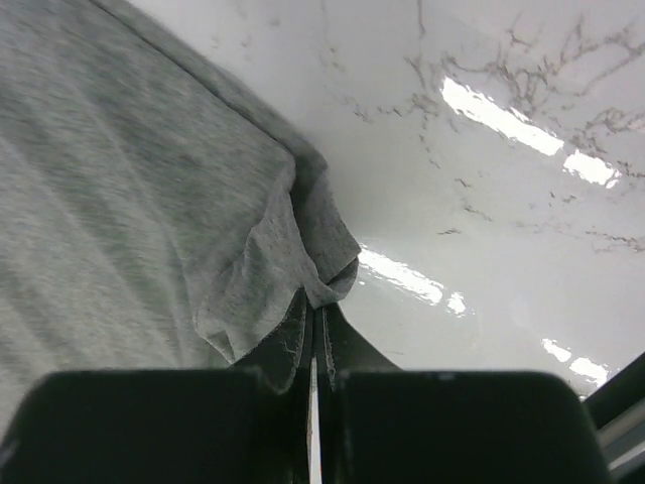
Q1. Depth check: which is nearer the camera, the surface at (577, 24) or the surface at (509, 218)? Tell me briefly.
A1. The closer one is the surface at (577, 24).

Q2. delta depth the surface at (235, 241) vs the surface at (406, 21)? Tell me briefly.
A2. It's 1.8 inches farther away.

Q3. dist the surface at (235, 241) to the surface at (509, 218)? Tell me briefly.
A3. Around 4.6 inches.

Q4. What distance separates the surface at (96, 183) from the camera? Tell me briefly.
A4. The depth is 7.1 inches.

